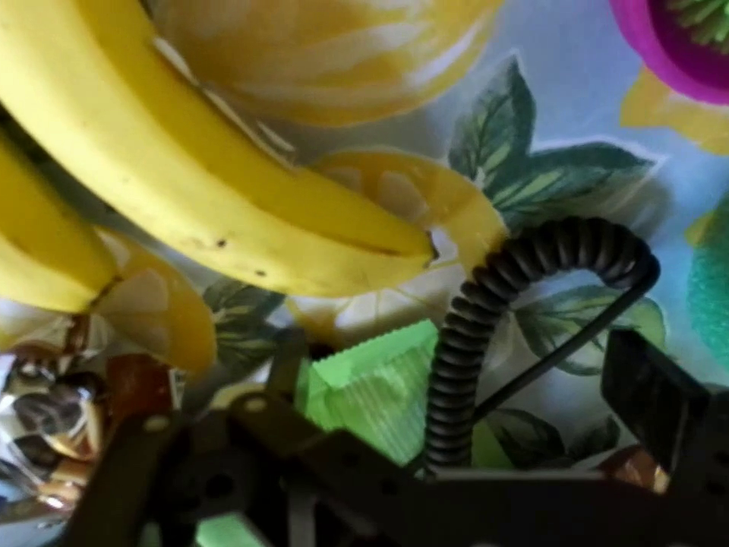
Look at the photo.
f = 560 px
The point at x=414, y=523 vs the point at x=429, y=116: is the first one nearer the camera? Write 1 for yes and 0 for no.
=> 1
What's the depth of the point at x=222, y=455 in this frame?
=> 11.1 centimeters
what is the distance from camera to the point at x=635, y=327 minus the distance to the point at x=726, y=436
=> 8.8 centimeters
Can you tell if the point at x=535, y=129 is more than 30 centimeters away from the camera? Write 1 for yes and 0 for no.
=> 0
what is distance between the point at x=222, y=455 and the point at x=185, y=84
=> 7.9 centimeters
What's the depth of the point at x=185, y=84 in this frame?
=> 12.1 centimeters
